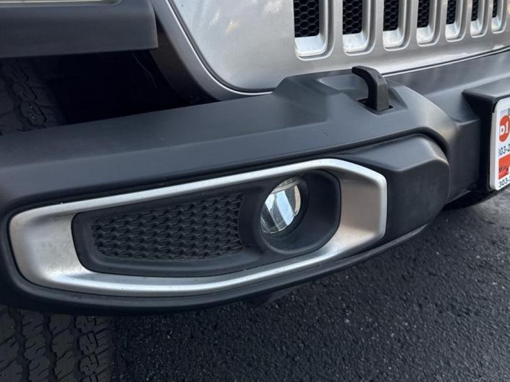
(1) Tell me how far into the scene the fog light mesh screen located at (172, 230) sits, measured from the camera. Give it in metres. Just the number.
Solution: 1.057
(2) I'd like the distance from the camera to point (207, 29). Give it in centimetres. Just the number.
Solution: 116.7
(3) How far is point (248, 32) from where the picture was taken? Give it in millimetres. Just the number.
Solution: 1213
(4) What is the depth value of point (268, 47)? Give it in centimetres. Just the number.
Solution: 124.2
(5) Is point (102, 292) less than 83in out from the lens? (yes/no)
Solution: Yes
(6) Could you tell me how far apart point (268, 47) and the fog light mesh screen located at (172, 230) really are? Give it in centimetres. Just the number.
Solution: 33.0
